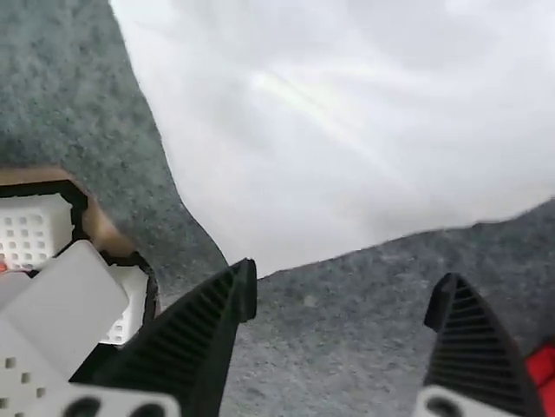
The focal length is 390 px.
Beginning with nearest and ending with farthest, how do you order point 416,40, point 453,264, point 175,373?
point 175,373
point 416,40
point 453,264

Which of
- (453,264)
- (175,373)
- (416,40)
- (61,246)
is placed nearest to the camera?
(175,373)

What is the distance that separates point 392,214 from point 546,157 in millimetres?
57

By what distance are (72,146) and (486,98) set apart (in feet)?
0.575

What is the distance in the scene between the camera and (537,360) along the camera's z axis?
0.182 meters

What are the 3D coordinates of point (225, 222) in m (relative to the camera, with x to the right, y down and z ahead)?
(-0.023, 0.009, 0.190)

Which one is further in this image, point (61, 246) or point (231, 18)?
point (61, 246)

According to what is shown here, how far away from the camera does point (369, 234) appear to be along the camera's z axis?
17.4 cm

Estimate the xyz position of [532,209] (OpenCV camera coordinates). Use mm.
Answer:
(98, 2, 149)

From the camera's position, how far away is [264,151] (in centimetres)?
16.4

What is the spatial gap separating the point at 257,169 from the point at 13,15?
11.6 centimetres

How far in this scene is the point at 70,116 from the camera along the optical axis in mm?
179

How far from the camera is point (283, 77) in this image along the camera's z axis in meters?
0.146

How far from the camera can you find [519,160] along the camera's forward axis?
0.459 ft

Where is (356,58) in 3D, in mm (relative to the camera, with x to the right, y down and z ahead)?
(29, -50, 136)

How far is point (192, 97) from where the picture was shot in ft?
0.522

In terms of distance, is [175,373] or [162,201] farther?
[162,201]

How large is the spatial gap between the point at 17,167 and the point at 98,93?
7.2 centimetres

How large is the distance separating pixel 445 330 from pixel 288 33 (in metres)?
0.105

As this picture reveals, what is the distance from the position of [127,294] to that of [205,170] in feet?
0.311

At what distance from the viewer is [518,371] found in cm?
8.1

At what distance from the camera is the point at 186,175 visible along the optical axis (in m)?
0.180

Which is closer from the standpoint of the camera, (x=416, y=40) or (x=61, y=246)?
(x=416, y=40)
